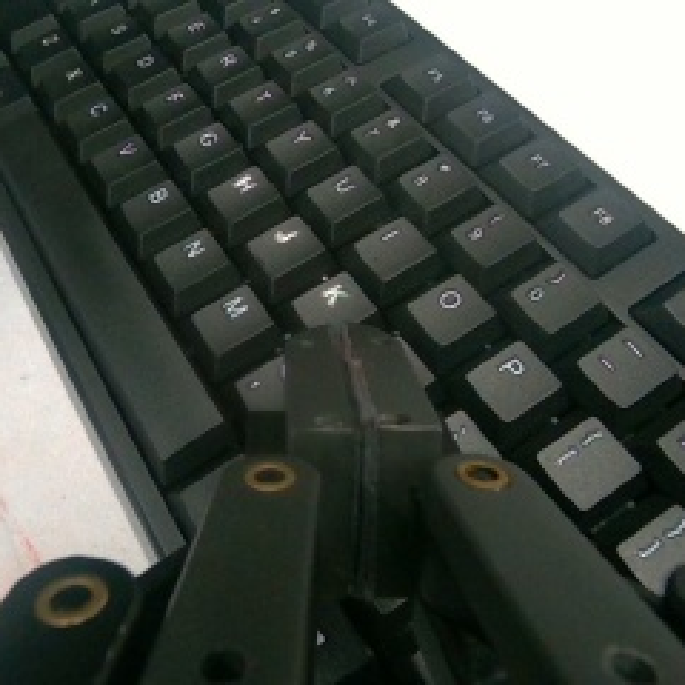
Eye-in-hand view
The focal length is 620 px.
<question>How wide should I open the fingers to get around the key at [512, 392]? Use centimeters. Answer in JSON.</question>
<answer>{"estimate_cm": 1.7}</answer>
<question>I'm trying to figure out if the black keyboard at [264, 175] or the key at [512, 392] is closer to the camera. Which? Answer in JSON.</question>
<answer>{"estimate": "key"}</answer>
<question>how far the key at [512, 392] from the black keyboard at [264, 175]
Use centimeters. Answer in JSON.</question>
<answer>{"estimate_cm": 7.5}</answer>
